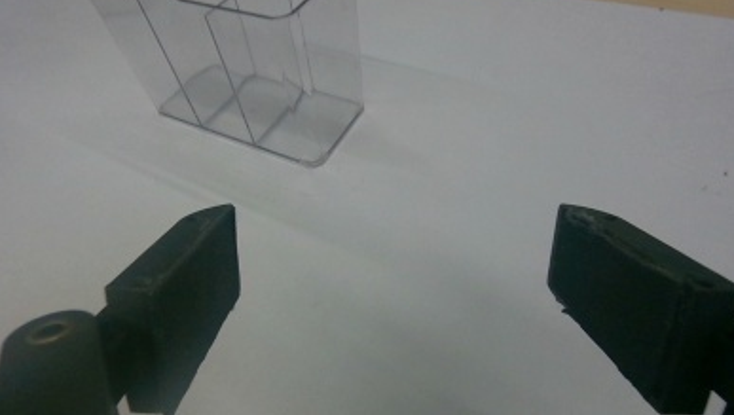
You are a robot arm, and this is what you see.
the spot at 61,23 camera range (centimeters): 36.8
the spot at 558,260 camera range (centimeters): 9.4
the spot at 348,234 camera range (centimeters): 20.0
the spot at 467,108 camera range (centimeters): 25.1
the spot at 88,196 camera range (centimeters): 22.8
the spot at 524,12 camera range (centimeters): 31.7
